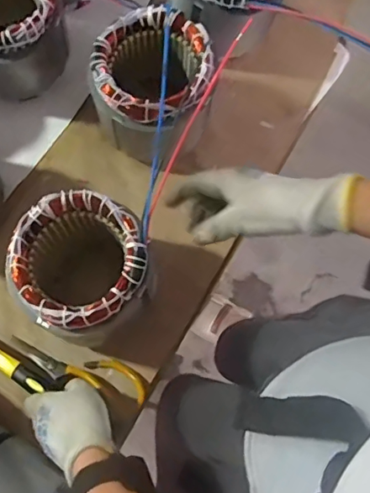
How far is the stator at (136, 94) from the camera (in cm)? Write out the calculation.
Opposite edges: (149, 5), (149, 165)
Actual size ≈ 20.1 cm
Size in pixels = 165 - 5 = 160 px
Focal length ≈ 500 px
Depth = focal length · actual size / size in pixels = 500 · 20.1 / 160 = 62.8 cm
